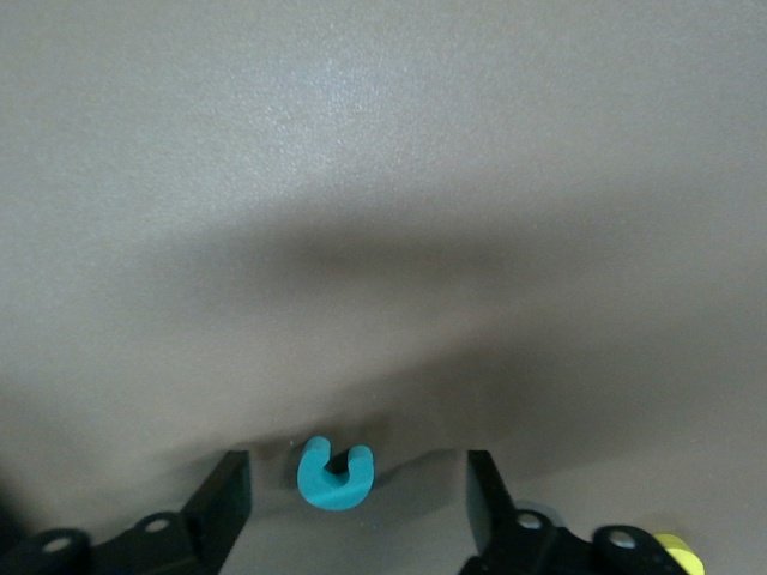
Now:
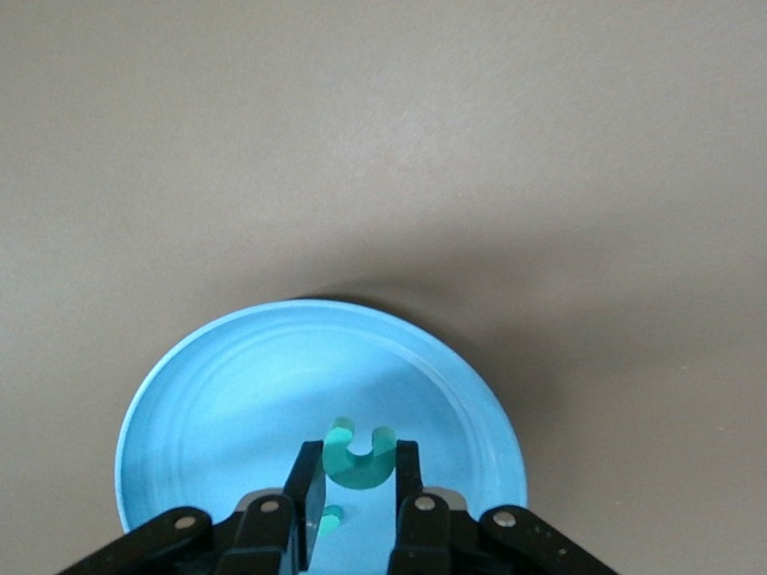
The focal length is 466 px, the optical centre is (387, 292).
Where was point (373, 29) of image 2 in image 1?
out of view
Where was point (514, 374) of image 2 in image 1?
[33, 465]
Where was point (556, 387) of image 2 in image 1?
[103, 481]
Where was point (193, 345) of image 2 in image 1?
out of view
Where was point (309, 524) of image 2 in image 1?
on the gripper
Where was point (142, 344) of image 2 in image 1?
out of view
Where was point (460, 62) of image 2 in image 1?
out of view
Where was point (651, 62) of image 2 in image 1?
out of view
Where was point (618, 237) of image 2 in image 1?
[149, 255]
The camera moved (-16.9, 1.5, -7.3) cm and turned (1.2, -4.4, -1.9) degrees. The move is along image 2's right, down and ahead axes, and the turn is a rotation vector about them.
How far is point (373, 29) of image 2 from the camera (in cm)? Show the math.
In image 1: out of view, so can't triangulate
Depth: about 20.4 cm
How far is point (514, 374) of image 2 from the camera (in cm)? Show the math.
In image 1: (33, 465)
Lens distortion: small
Corrected for the turn = (33, 465) rotated by (-1.2, 4.4, 1.9) degrees = (79, 456)
Parallax in x = 79 - 514 = -435 px
Pixels from centre = 79 - 387 = -308 px
Depth = (focal length * move right - pixels from centre * move ahead) / parallax = (466 * (-16.9) - (-308) * (-7.3)) / (-435) = (-7875.4 - 2248.4) / (-435) = -10123.8 / (-435) = 23.3 cm
